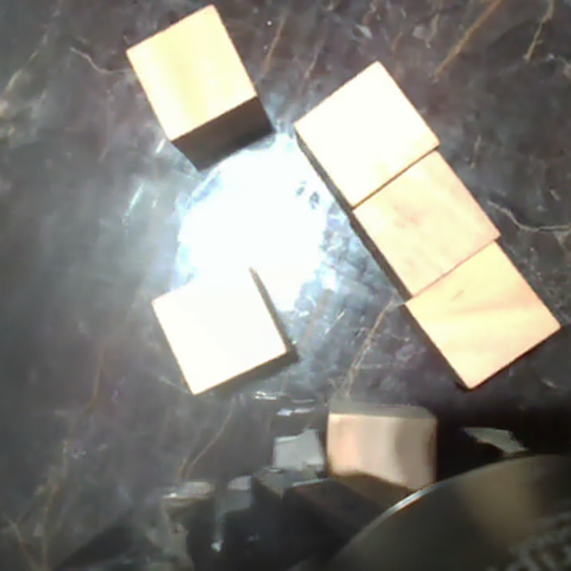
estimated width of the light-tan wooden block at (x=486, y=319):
31 mm
